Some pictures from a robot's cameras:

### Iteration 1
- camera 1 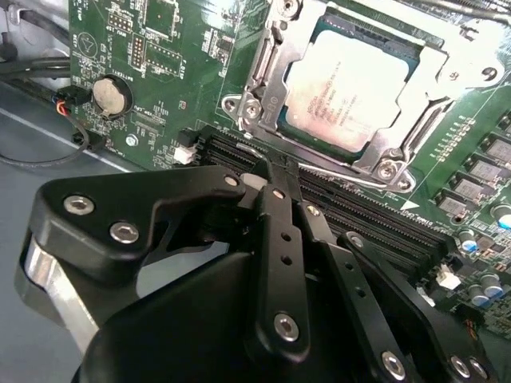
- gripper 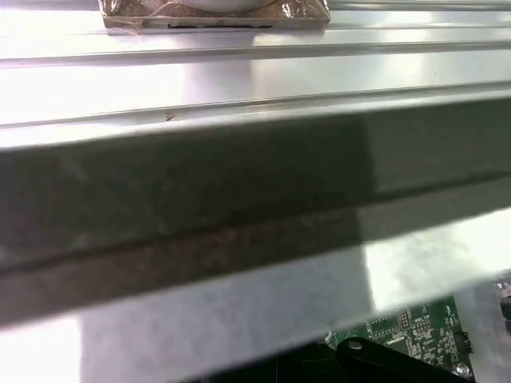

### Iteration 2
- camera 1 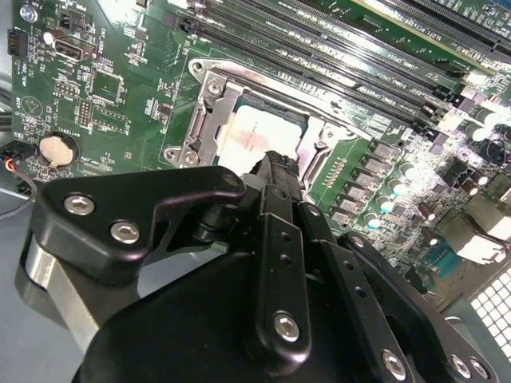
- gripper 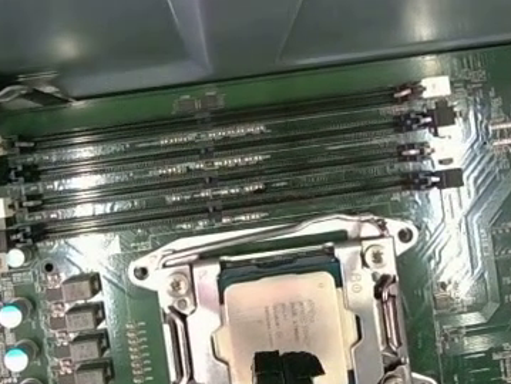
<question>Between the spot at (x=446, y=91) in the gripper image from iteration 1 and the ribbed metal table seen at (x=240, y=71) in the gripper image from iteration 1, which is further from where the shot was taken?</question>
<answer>spot at (x=446, y=91) in the gripper image from iteration 1</answer>
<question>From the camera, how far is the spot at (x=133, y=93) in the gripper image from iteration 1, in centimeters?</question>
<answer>20.2</answer>
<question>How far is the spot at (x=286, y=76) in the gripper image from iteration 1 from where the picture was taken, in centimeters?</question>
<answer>23.2</answer>
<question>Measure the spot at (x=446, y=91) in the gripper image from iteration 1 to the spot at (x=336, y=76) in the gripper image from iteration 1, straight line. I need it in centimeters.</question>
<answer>10.6</answer>
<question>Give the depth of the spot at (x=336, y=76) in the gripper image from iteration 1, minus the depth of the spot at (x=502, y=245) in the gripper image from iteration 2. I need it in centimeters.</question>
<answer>3.6</answer>
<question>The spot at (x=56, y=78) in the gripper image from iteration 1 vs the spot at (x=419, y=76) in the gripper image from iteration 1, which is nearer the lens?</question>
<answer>spot at (x=56, y=78) in the gripper image from iteration 1</answer>
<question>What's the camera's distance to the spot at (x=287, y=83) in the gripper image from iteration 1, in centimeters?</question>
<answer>23.1</answer>
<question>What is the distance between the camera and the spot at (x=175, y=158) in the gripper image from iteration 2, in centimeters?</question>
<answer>19.7</answer>
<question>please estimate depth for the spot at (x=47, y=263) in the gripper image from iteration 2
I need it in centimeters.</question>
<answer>19.8</answer>
